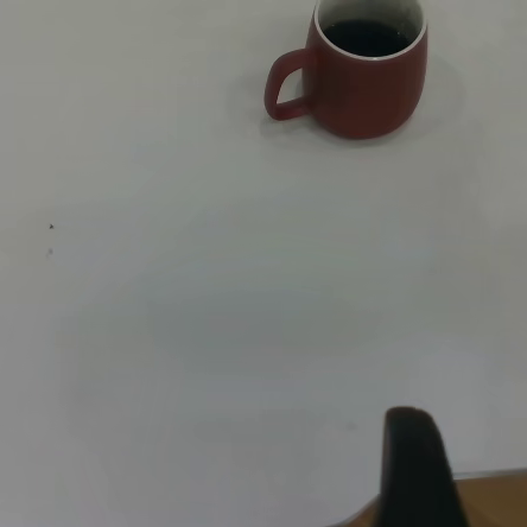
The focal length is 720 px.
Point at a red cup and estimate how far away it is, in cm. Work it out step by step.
Location: (360, 97)
Edges: (271, 69), (425, 69)
Size in pixels = 425 - 271 = 154 px
True size ≈ 11.5 cm
Depth = focal length * true size / size in pixels = 720 * 11.5 / 154 = 53.8 cm
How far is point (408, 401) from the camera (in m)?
0.484
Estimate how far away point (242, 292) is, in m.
0.526
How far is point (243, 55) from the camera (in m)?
0.628
